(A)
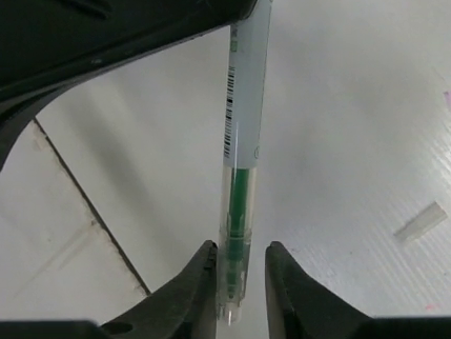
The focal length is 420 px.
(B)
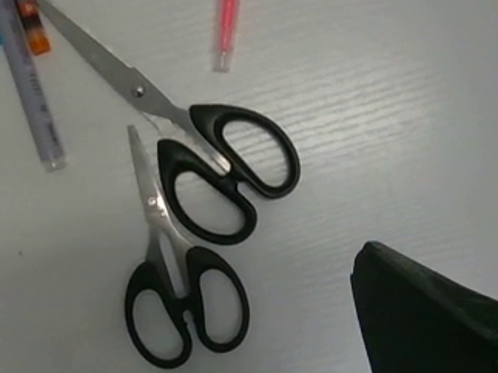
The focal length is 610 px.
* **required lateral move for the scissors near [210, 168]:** Right.
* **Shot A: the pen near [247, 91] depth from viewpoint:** 10.4 cm.
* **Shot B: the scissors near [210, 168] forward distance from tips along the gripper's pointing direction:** 10.8 cm.
